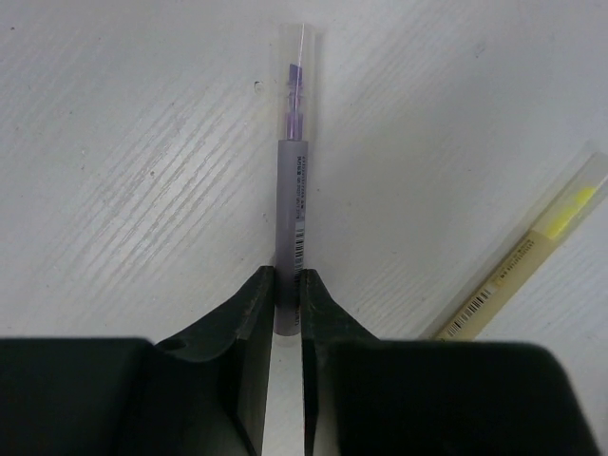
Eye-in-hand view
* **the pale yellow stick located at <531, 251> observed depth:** 0.148m
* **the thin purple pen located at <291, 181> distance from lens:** 0.139m
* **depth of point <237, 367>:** 0.065m
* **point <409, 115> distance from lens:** 0.142m
